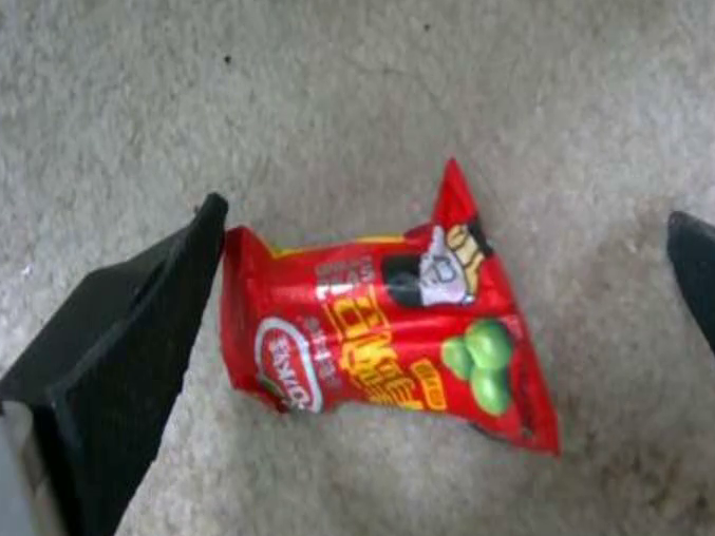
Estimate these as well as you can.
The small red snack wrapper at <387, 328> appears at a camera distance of 122 millimetres.
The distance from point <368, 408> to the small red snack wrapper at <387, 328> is 24 millimetres.
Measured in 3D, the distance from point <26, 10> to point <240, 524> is 145 millimetres.
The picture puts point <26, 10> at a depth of 177 millimetres.
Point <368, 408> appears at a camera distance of 138 millimetres.
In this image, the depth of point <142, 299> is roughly 93 millimetres.
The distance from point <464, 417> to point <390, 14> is 89 millimetres.
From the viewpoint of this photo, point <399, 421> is 135 millimetres away.
